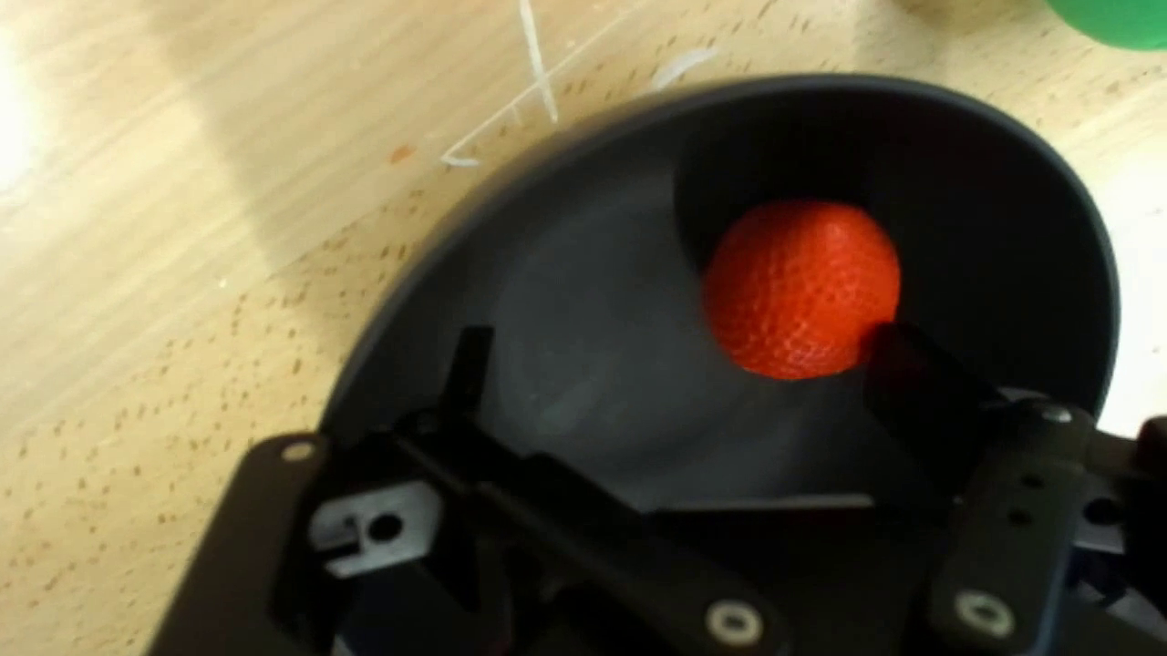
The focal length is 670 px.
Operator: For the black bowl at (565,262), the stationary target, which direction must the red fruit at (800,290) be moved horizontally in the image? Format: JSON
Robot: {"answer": "left"}
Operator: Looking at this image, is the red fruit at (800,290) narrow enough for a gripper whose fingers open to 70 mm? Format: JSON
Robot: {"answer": true}
